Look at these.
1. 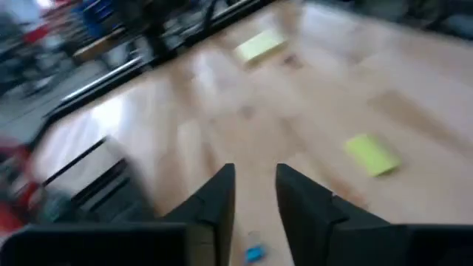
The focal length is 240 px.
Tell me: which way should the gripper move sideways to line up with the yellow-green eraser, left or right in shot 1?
Right.
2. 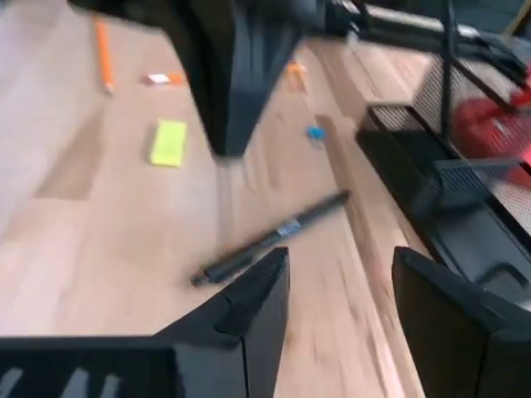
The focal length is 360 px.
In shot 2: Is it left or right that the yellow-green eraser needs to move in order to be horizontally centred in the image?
Right.
